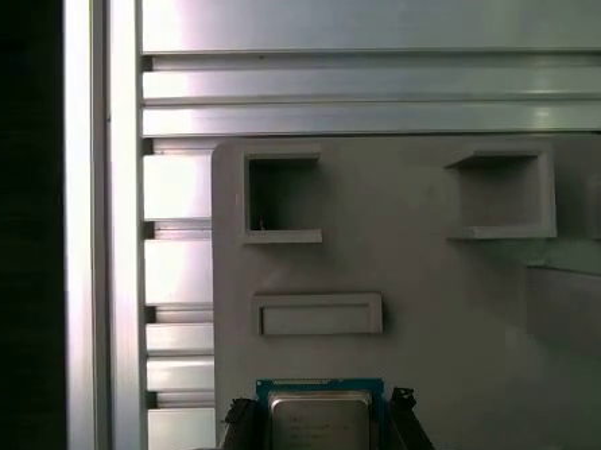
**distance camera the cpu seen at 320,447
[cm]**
16.2 centimeters.

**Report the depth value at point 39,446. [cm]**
108.3 centimeters.

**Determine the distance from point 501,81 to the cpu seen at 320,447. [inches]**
7.6 inches.

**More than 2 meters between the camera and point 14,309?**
Nope.

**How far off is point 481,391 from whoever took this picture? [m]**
0.251 meters.

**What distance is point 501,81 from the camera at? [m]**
0.261 meters.

